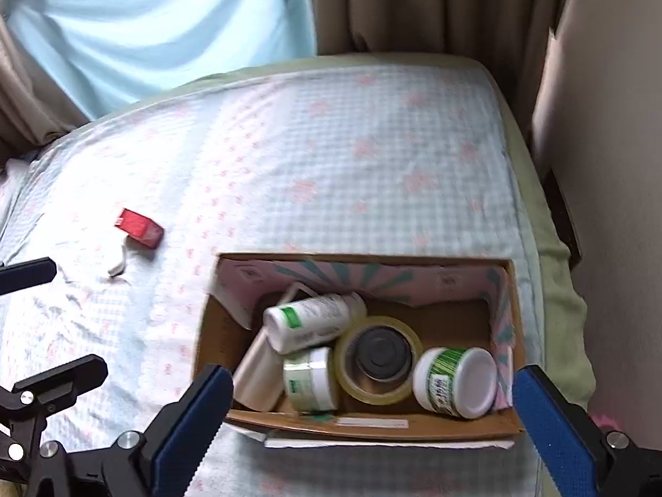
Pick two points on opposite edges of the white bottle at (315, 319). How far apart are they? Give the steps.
True span: about 4.8 cm
Edges: (310, 298), (321, 342)
Span in pixels = sqrt((321 - 310)^2 + (342 - 298)^2) = 45 px
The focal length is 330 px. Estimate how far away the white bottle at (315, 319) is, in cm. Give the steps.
Distance = focal length * true span / span in pixels = 330 * 4.8 / 45 = 35.2 cm
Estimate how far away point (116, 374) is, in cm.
39.1
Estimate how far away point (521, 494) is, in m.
0.285
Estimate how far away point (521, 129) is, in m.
0.761
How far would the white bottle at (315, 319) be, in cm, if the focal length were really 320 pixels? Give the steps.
Distance = focal length * true span / span in pixels = 320 * 4.8 / 45 = 34.1 cm
